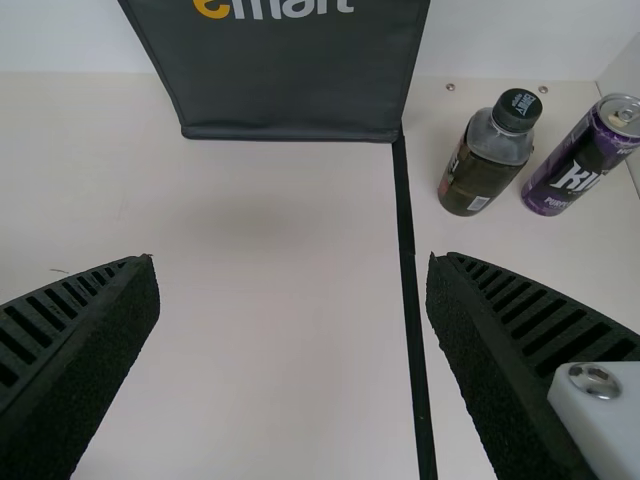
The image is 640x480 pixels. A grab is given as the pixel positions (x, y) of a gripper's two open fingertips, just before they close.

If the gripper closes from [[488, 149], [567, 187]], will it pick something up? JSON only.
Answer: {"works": false, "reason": "misses"}

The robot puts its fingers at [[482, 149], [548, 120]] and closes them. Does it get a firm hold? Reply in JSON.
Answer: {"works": true}

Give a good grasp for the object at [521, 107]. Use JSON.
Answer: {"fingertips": [[467, 113], [541, 149]]}

